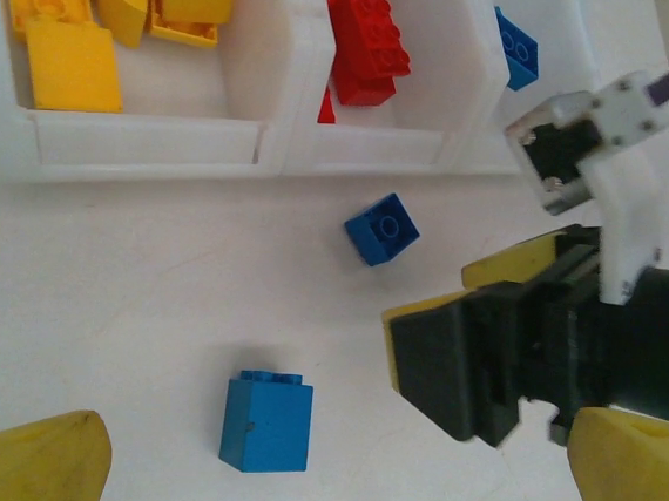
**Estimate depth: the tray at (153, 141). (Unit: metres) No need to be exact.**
~0.19 metres

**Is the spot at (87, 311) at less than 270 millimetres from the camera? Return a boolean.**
True

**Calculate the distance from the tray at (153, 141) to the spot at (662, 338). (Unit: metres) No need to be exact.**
~0.20 metres

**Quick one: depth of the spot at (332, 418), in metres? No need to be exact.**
~0.25 metres

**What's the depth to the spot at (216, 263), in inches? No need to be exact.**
~9 inches

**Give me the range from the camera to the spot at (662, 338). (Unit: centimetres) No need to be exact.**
~15 centimetres

